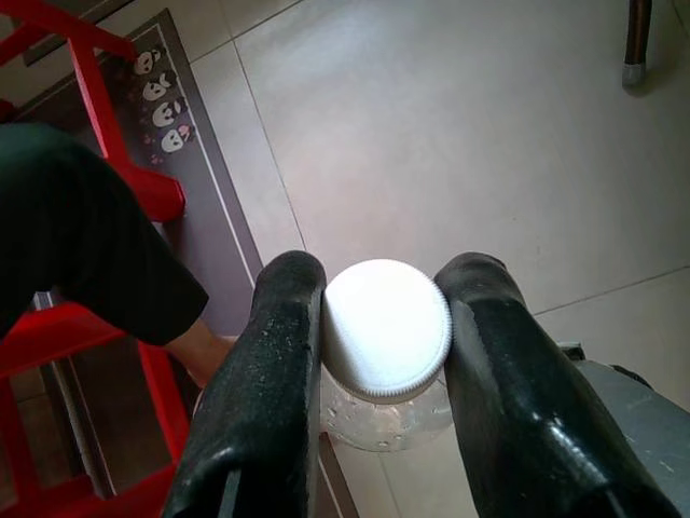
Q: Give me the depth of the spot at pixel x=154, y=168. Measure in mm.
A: Roughly 810mm.
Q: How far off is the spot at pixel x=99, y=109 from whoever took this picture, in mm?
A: Roughly 711mm from the viewpoint.
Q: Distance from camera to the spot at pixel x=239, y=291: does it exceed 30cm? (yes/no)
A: Yes.
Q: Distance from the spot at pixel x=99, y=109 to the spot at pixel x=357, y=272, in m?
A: The distance is about 0.780m.
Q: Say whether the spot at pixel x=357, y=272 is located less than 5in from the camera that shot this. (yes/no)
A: Yes.
